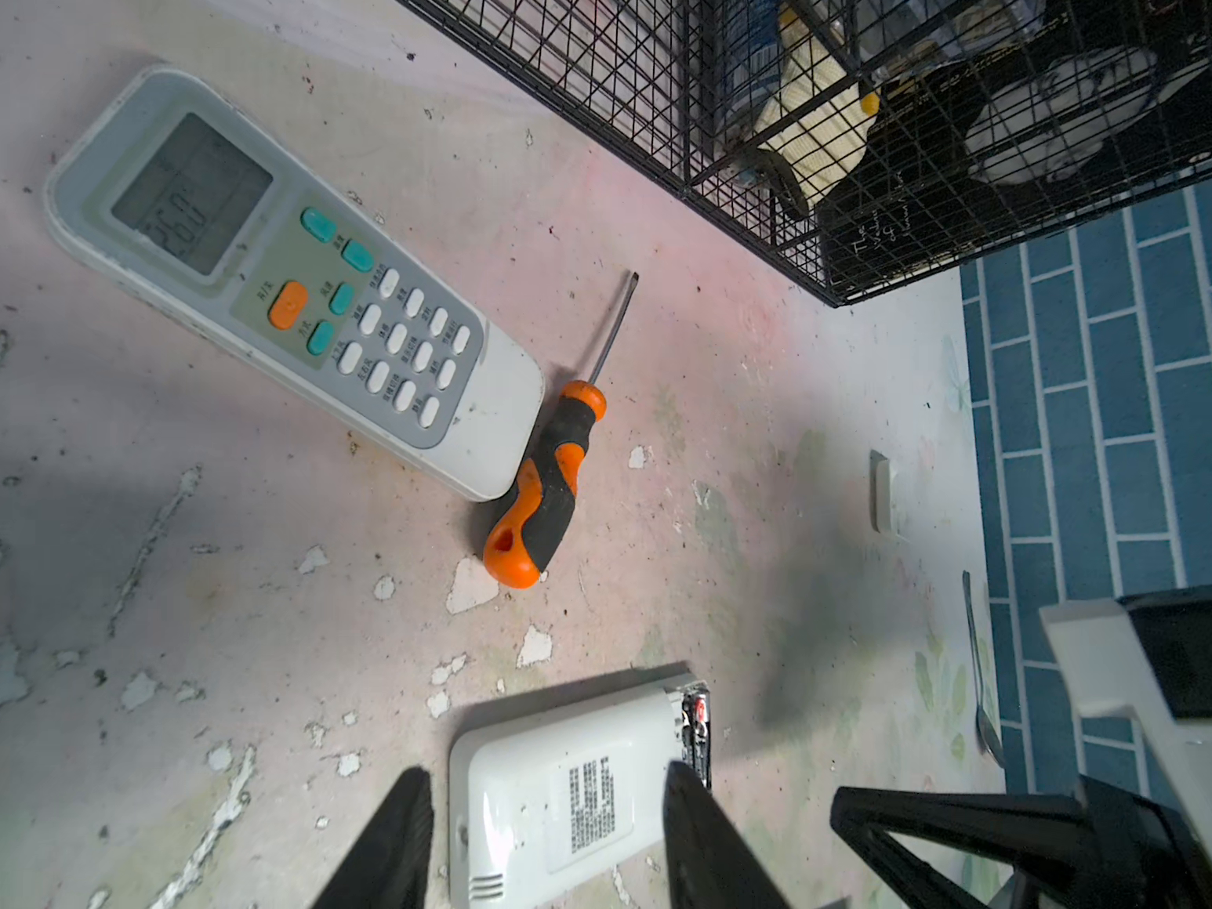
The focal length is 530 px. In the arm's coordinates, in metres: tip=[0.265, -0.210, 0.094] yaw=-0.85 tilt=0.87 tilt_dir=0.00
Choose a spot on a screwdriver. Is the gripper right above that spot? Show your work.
Screwdriver: at (523, 541)
Where the gripper would land: (359, 698)
Error right in the image ~ 0.043 m
Error up in the image ~ 0.044 m
Image right, in the arm's axes = (cos(yaw), sin(yaw)) = (cos(-0.85), sin(-0.85)) = (0.660, -0.751)
Image up, in the arm's axes = (-sin(yaw), cos(yaw)) = (0.751, 0.660)
Move = error right * image right + error up * image up = 0.043 * (0.660, -0.751) + 0.044 * (0.751, 0.660) = (0.061, -0.003) m
Goal = tip + move = (0.265, -0.210) + (0.061, -0.003) = (0.326, -0.213) m
Distance to move = sqrt(0.061**2 + (-0.003)**2) = 0.061 m
Lined up (within 0.02 m)? 0.061 >= 0.02, so no
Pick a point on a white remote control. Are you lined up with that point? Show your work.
White remote control: at (183, 201)
Where the gripper would land: (359, 698)
Error right in the image ~ -0.056 m
Error up in the image ~ 0.121 m
Image right, in the arm's axes = (cos(yaw), sin(yaw)) = (cos(-0.85), sin(-0.85)) = (0.660, -0.751)
Image up, in the arm's axes = (-sin(yaw), cos(yaw)) = (0.751, 0.660)
Move = error right * image right + error up * image up = -0.056 * (0.660, -0.751) + 0.121 * (0.751, 0.660) = (0.054, 0.122) m
Goal = tip + move = (0.265, -0.210) + (0.054, 0.122) = (0.319, -0.088) m
Distance to move = sqrt(0.054**2 + 0.122**2) = 0.133 m
Lined up (within 0.02 m)? 0.133 >= 0.02, so no
